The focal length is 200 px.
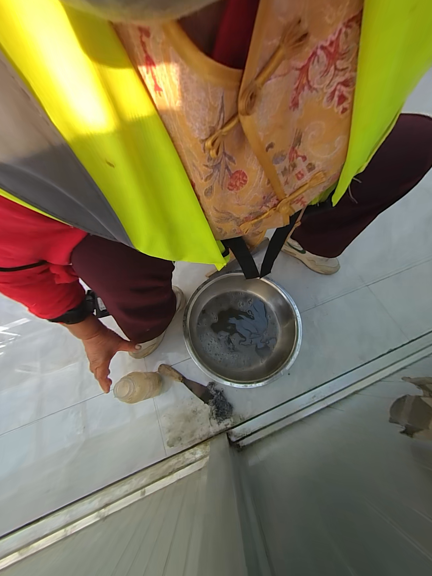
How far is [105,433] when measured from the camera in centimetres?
53.7

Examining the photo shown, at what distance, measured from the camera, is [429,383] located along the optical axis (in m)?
0.238

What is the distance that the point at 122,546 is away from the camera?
397 mm

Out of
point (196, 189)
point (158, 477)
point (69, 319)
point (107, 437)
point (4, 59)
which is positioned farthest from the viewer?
point (107, 437)

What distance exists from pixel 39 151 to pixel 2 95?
0.020 meters

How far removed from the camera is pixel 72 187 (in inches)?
4.33

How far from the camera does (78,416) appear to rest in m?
0.537

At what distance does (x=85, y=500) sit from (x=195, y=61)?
789 millimetres

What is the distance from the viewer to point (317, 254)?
660mm

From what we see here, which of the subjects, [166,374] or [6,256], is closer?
[6,256]

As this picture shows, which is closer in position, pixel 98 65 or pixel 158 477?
pixel 98 65

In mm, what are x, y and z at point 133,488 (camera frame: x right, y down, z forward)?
(-198, 482, 468)

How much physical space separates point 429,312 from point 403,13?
90.5 cm

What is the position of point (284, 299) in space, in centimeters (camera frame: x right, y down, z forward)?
(21.1, 3.4, 60.2)

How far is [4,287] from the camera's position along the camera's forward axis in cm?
26.9

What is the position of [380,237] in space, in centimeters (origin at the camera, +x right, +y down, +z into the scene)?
(70.2, -21.3, 83.1)

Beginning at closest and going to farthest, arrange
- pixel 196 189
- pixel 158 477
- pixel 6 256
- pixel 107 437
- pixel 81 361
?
pixel 196 189
pixel 6 256
pixel 158 477
pixel 107 437
pixel 81 361

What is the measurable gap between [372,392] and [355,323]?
21.0 centimetres

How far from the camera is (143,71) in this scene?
0.108 metres

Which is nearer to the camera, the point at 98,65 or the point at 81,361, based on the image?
the point at 98,65

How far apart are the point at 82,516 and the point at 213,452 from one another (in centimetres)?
32.4

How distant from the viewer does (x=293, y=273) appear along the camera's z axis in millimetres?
730

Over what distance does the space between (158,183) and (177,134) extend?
0.113 feet
